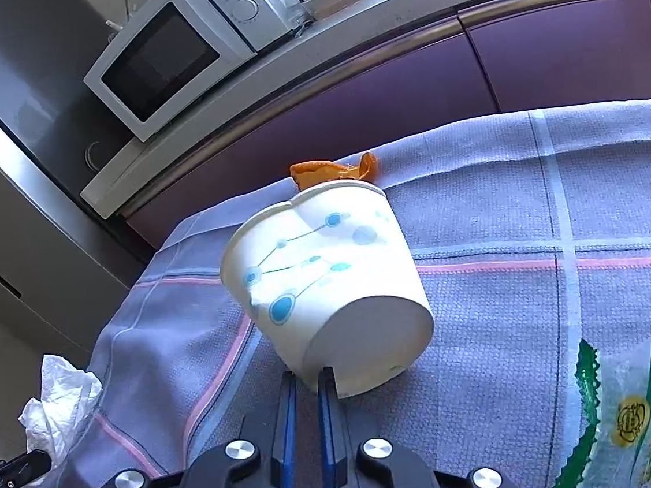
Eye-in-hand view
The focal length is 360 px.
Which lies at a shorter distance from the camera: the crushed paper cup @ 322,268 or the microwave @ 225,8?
That would be the crushed paper cup.

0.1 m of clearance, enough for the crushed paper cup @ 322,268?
yes

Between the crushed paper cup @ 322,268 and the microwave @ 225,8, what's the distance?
My estimate is 68.6 cm.

